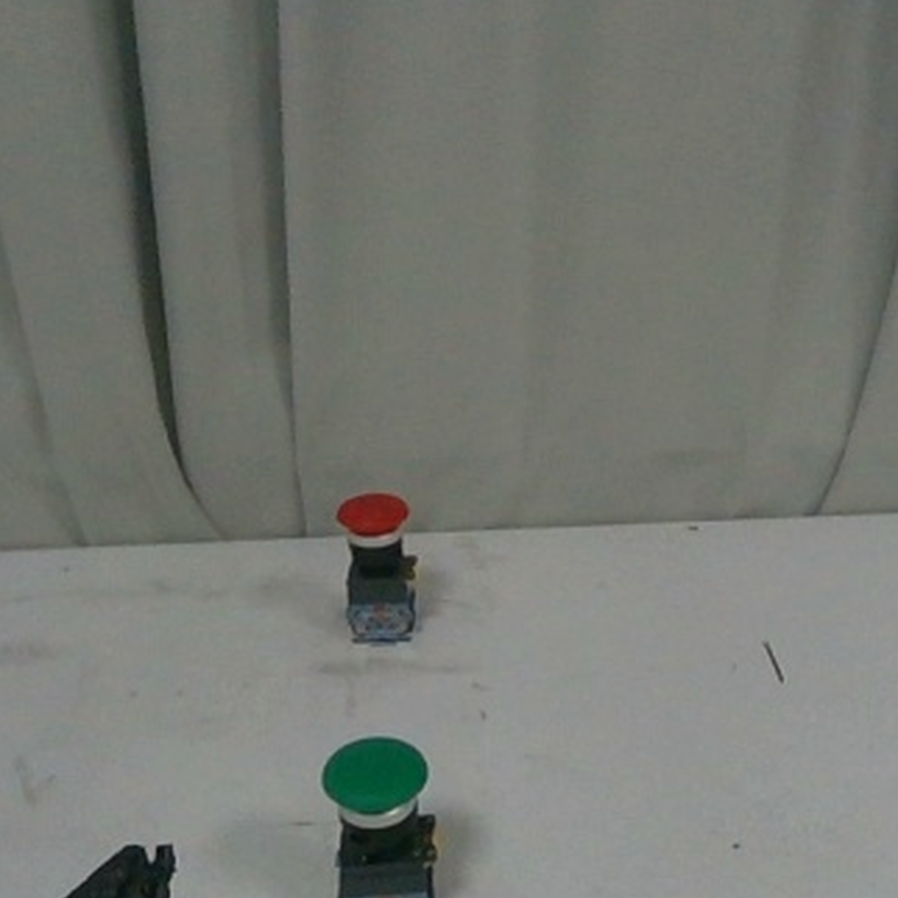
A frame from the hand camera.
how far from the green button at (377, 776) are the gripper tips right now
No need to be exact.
30 cm.
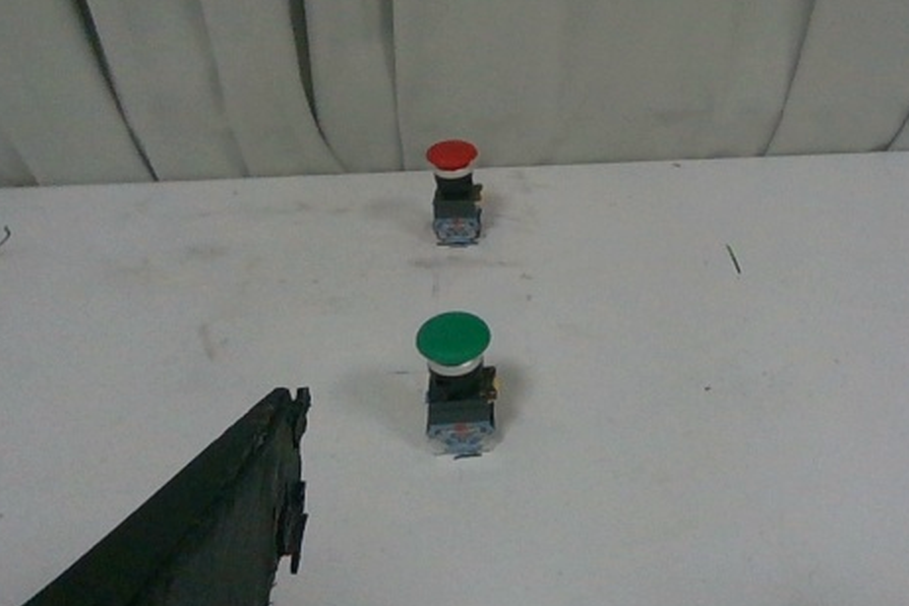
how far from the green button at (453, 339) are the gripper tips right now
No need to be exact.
30 cm.
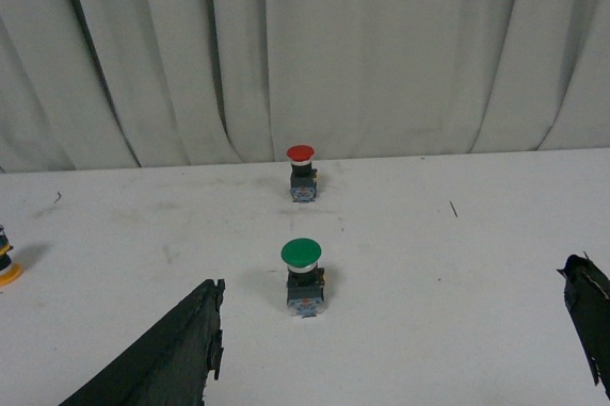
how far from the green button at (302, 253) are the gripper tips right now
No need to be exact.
30 cm.
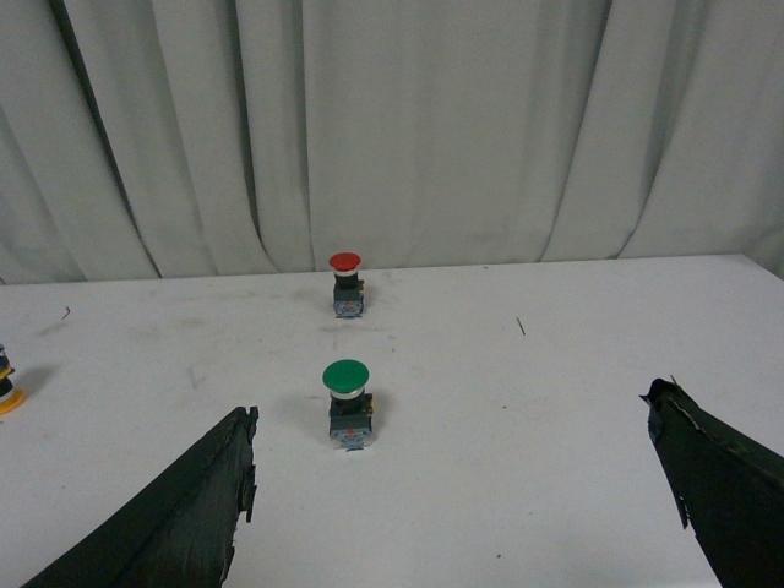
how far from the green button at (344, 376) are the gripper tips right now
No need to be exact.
30 cm.
